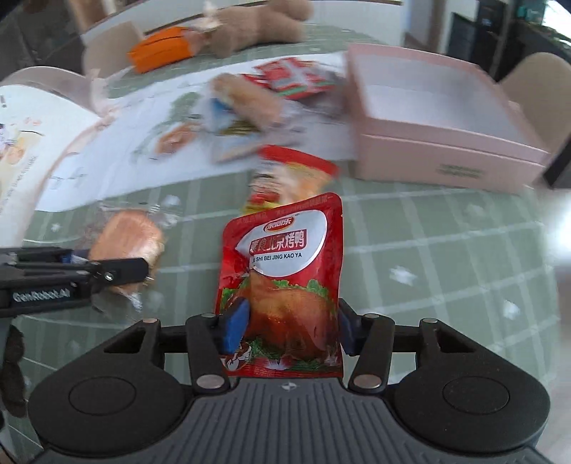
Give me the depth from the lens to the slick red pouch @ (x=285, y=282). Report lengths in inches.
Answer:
5 inches
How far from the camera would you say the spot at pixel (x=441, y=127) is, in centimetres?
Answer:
17 centimetres
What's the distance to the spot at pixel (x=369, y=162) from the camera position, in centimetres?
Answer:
21 centimetres
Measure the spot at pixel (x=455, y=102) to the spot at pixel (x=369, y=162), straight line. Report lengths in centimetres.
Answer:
24 centimetres
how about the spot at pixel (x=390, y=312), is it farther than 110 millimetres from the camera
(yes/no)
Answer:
yes
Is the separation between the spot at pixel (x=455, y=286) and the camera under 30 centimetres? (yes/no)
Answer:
yes
